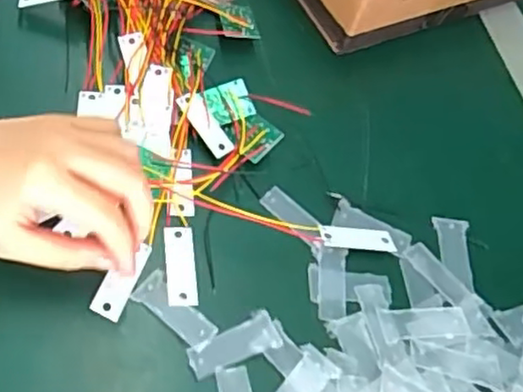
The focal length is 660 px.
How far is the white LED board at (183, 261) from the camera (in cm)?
37.3
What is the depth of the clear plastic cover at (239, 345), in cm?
34.5
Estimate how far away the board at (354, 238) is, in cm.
39.3
